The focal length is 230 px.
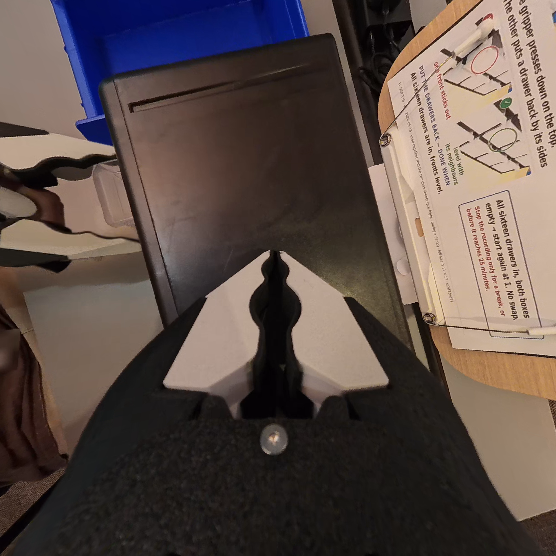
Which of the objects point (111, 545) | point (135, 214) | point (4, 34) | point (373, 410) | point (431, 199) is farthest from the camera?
point (4, 34)

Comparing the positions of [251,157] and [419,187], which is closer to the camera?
[251,157]

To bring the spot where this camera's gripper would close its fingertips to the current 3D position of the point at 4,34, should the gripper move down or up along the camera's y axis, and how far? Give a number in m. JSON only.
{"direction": "up", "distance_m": 0.349}

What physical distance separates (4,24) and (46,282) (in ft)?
1.277

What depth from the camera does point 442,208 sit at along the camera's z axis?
0.740 feet

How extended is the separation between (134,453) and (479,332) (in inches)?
11.21

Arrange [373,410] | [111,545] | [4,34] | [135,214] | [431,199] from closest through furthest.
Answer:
[111,545], [373,410], [135,214], [431,199], [4,34]

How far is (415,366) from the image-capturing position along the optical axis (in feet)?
0.226

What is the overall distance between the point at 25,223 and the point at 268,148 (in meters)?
0.196

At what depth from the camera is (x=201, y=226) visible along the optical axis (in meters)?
0.153

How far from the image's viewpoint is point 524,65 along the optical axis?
169mm

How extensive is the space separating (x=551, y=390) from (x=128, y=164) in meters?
0.372

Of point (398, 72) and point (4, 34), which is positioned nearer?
point (398, 72)

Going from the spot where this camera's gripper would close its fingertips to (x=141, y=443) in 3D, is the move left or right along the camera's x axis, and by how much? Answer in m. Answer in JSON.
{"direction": "left", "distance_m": 0.028}

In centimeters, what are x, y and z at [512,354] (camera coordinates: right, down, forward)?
(21.4, 7.0, 21.3)

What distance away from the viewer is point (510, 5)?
0.167 metres

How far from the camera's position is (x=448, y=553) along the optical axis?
3.6 cm

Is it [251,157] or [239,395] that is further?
[251,157]

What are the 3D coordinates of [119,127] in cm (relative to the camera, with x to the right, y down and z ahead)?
(-10.2, -9.7, 15.0)

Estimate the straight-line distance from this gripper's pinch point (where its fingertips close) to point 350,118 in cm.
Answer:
10.5

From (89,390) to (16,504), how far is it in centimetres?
126.4

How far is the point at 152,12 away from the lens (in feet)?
1.122

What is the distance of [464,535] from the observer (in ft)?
0.125

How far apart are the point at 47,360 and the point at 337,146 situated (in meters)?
0.487

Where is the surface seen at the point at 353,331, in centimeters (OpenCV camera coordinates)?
(2.6, 1.8, 8.0)

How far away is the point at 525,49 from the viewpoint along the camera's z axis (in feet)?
0.547

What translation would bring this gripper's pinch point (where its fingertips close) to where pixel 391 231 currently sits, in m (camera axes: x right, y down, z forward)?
(0.183, -0.059, 0.221)
